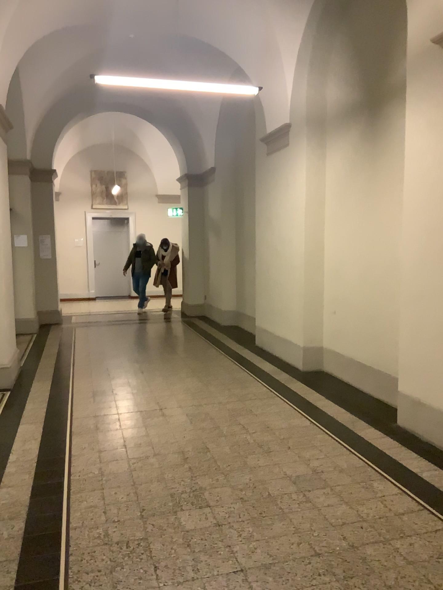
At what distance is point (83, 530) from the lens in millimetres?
2684

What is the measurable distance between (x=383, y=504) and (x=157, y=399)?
2494 millimetres

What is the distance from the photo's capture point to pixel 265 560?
2.43m

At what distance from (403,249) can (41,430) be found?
3.35 m

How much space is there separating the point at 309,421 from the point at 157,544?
204 cm

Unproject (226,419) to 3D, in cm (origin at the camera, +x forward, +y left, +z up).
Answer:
(432, -5, -115)

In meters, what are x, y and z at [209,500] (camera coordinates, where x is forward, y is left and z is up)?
(2.98, 0.06, -1.28)

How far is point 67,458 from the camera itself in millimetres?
3547

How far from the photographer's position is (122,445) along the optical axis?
149 inches

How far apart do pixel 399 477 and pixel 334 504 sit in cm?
62

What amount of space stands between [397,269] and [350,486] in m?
2.02

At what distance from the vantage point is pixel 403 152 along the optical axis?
4.02m

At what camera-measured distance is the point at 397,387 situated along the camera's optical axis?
169 inches

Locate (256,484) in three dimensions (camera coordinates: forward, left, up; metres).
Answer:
(3.18, -0.23, -1.26)

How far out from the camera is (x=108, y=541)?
258 cm

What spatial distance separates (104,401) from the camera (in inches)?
186

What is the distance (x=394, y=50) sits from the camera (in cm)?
467
